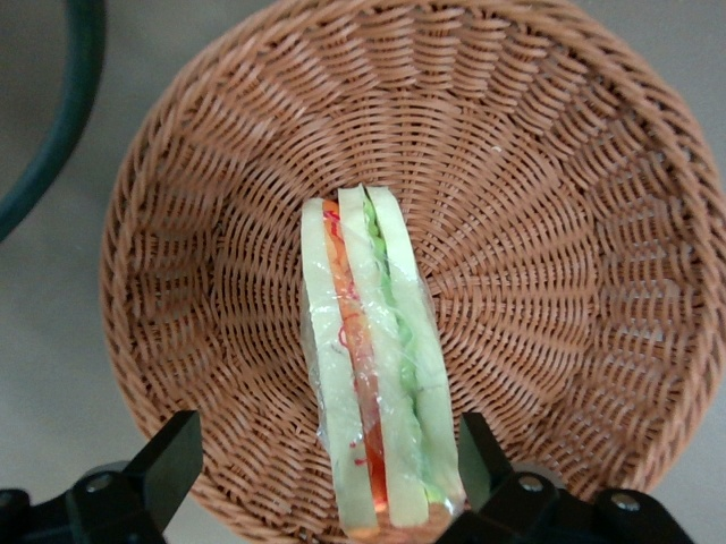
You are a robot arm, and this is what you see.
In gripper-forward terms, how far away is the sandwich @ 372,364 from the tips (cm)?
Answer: 0.6
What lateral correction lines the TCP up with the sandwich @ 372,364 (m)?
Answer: 0.015 right
